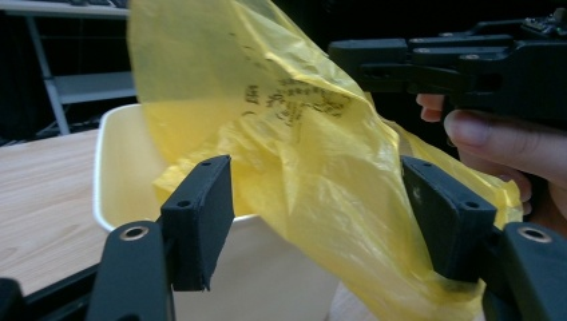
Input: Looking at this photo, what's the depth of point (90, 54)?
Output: 166.2cm
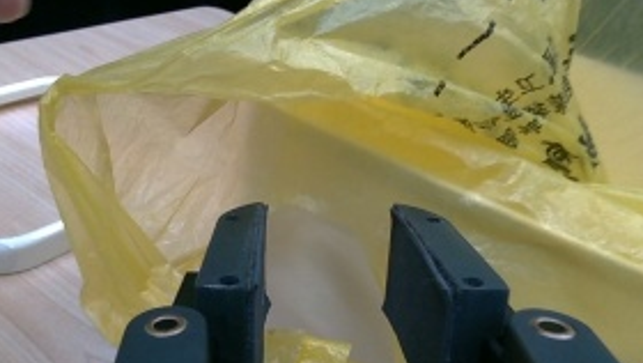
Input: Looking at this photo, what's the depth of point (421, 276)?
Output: 8.8cm
